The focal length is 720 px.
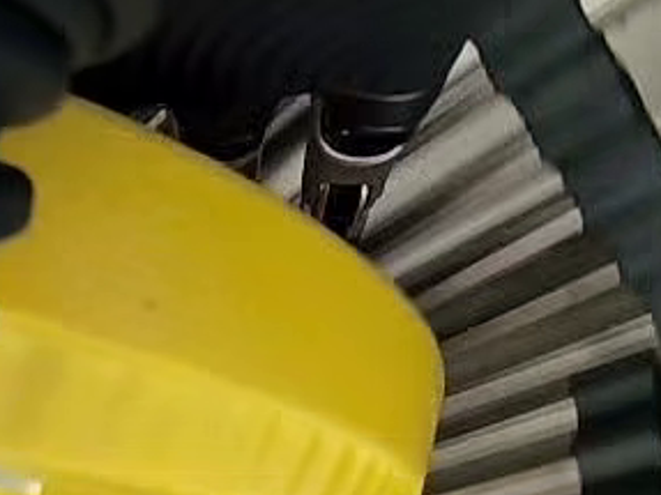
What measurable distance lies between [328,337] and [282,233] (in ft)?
0.053

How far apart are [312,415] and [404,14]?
5.0 cm

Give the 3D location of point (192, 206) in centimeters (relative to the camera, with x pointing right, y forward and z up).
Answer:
(-1.8, 9.7, 0.6)

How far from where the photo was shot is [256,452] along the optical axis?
9.2 cm

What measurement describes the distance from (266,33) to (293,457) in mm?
52

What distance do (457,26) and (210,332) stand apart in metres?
0.051

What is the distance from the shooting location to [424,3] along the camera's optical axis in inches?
3.95

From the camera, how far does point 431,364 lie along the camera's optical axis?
12.3 centimetres

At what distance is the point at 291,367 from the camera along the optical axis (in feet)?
0.310

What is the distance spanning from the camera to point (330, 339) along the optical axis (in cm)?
10.2

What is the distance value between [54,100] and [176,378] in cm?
3.4

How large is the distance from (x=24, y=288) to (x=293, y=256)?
0.128ft

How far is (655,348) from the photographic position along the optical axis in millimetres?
154

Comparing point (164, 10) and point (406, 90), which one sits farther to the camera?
point (406, 90)

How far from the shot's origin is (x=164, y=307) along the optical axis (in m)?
0.088

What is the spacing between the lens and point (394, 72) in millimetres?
109

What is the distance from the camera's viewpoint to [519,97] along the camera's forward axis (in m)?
0.127

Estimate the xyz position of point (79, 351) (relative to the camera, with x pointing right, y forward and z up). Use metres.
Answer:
(-0.029, 0.082, -0.012)

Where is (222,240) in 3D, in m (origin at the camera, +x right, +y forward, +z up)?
(-0.014, 0.098, 0.001)
